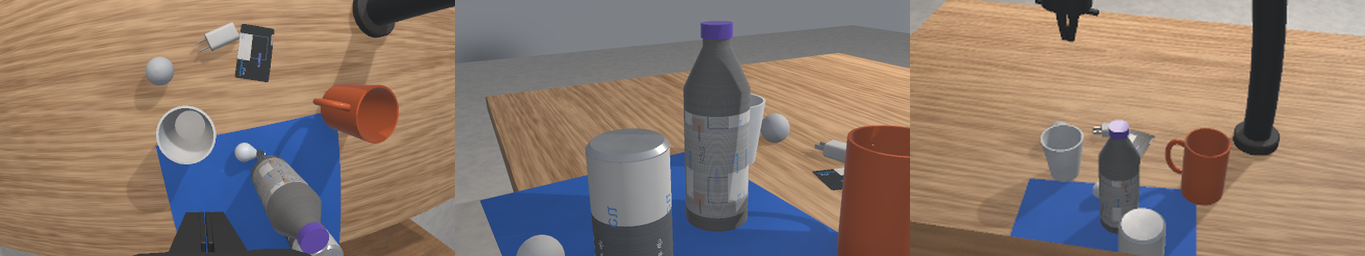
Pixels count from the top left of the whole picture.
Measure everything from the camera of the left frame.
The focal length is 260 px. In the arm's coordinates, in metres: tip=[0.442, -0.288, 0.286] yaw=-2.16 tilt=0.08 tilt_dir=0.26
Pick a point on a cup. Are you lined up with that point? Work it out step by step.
Cup: at (185, 134)
Where the gripper would land: (206, 128)
Error right in the picture: about -0.032 m
Error up in the picture: about -0.013 m
Picture right, in the arm's axes = (cos(yaw), sin(yaw)) = (cos(-2.16), sin(-2.16)) = (-0.556, -0.831)
Picture up, in the arm's axes = (-sin(yaw), cos(yaw)) = (0.831, -0.556)
Move = error right * picture right + error up * picture up = -0.032 * (-0.556, -0.831) + (-0.013) * (0.831, -0.556) = (0.007, 0.034) m
Target = tip + move = (0.442, -0.288) + (0.007, 0.034) = (0.449, -0.254) m
Distance to move = sqrt(0.007^2 + 0.034^2) = 0.035 m
Lined up (within 0.02 m)? 0.035 >= 0.02, so no
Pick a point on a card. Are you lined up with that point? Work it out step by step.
Card: at (254, 53)
Where the gripper would land: (206, 128)
Error right in the picture: about 0.074 m
Error up in the picture: about 0.114 m
Picture right, in the arm's axes = (cos(yaw), sin(yaw)) = (cos(-2.16), sin(-2.16)) = (-0.556, -0.831)
Picture up, in the arm's axes = (-sin(yaw), cos(yaw)) = (0.831, -0.556)
Move = error right * picture right + error up * picture up = 0.074 * (-0.556, -0.831) + 0.114 * (0.831, -0.556) = (0.054, -0.125) m
Target = tip + move = (0.442, -0.288) + (0.054, -0.125) = (0.496, -0.413) m
Distance to move = sqrt(0.054^2 + (-0.125)^2) = 0.136 m
Lined up (within 0.02 m)? 0.136 >= 0.02, so no
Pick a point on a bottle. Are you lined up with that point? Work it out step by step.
Bottle: at (290, 203)
Where the gripper would land: (206, 128)
Error right in the picture: about 0.090 m
Error up in the picture: about -0.059 m
Picture right, in the arm's axes = (cos(yaw), sin(yaw)) = (cos(-2.16), sin(-2.16)) = (-0.556, -0.831)
Picture up, in the arm's axes = (-sin(yaw), cos(yaw)) = (0.831, -0.556)
Move = error right * picture right + error up * picture up = 0.090 * (-0.556, -0.831) + (-0.059) * (0.831, -0.556) = (-0.099, -0.042) m
Target = tip + move = (0.442, -0.288) + (-0.099, -0.042) = (0.343, -0.330) m
Distance to move = sqrt((-0.099)^2 + (-0.042)^2) = 0.108 m
Lined up (within 0.02 m)? 0.108 >= 0.02, so no
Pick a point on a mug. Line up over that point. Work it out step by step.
Mug: at (371, 110)
Where the gripper would land: (206, 128)
Error right in the picture: about 0.260 m
Error up in the picture: about 0.028 m
Picture right, in the arm's axes = (cos(yaw), sin(yaw)) = (cos(-2.16), sin(-2.16)) = (-0.556, -0.831)
Picture up, in the arm's axes = (-sin(yaw), cos(yaw)) = (0.831, -0.556)
Move = error right * picture right + error up * picture up = 0.260 * (-0.556, -0.831) + 0.028 * (0.831, -0.556) = (-0.121, -0.232) m
Target = tip + move = (0.442, -0.288) + (-0.121, -0.232) = (0.321, -0.520) m
Distance to move = sqrt((-0.121)^2 + (-0.232)^2) = 0.262 m
Lined up before the move (within 0.02 m)? 0.262 >= 0.02, so no
